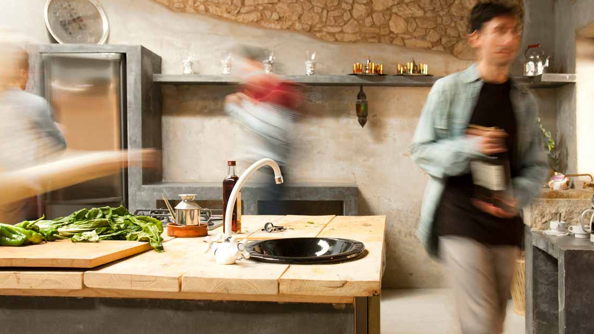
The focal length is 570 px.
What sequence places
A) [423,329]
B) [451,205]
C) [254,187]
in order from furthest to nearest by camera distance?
[254,187]
[423,329]
[451,205]

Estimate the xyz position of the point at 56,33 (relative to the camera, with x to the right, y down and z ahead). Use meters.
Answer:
(-2.31, -1.28, 5.44)

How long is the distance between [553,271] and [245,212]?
8.40ft

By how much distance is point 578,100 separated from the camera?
514 centimetres

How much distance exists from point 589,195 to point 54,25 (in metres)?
4.96

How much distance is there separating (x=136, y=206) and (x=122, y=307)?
3598mm

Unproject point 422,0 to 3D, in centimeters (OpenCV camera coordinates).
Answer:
(124, -164, 572)

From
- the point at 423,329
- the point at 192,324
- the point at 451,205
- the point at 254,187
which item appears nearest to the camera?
the point at 192,324

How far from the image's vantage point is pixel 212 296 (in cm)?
165

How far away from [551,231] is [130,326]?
9.65 ft

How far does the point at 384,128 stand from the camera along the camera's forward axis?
572 cm

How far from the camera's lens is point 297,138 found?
17.4 feet

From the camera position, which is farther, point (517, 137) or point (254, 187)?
point (254, 187)

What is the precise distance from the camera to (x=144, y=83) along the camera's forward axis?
5.28m

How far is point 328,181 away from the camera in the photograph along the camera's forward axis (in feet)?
18.3

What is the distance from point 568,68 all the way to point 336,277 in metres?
4.55

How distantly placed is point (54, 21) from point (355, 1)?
2.94 m

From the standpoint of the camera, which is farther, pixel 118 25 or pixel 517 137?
pixel 118 25

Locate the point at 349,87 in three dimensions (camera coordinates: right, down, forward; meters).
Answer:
(0.52, -0.79, 5.74)

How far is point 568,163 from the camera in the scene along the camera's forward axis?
17.3 feet

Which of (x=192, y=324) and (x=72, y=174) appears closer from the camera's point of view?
(x=192, y=324)

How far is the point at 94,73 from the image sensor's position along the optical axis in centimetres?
515

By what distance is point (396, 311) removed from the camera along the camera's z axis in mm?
4778
